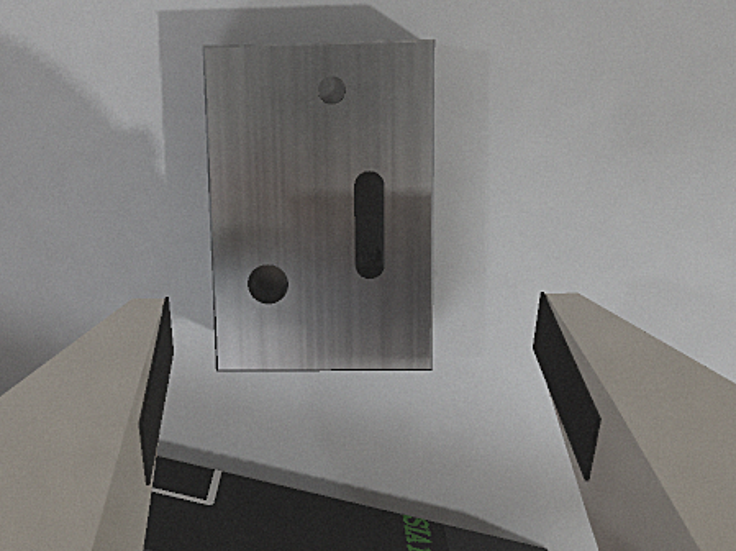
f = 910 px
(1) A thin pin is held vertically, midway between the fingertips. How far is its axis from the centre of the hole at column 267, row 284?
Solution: Around 0.016 m.
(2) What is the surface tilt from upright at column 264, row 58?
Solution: Around 90°.
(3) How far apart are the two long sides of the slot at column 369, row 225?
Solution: Around 0.006 m.
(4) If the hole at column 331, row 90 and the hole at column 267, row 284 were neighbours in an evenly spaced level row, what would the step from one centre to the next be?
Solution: Around 0.039 m.
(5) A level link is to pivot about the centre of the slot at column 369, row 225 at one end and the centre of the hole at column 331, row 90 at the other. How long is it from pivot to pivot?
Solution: Around 0.026 m.
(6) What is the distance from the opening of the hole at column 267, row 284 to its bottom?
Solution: Around 0.010 m.
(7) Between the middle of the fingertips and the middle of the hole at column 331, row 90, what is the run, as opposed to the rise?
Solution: Around 0.039 m.
